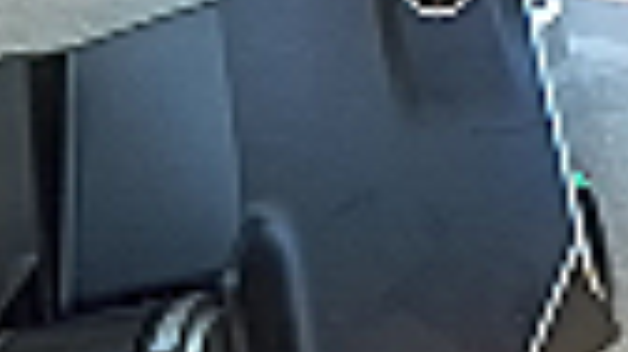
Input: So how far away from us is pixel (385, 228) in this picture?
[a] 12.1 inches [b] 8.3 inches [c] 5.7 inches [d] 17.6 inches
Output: [d]
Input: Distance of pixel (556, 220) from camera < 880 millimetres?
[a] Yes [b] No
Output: [a]
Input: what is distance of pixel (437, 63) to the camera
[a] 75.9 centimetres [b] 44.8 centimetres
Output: [b]
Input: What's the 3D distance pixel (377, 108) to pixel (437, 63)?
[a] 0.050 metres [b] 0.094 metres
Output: [a]
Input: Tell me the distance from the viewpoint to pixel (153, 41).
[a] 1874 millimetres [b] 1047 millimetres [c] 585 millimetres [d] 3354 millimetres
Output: [c]
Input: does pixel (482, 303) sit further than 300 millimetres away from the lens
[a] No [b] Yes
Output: [b]
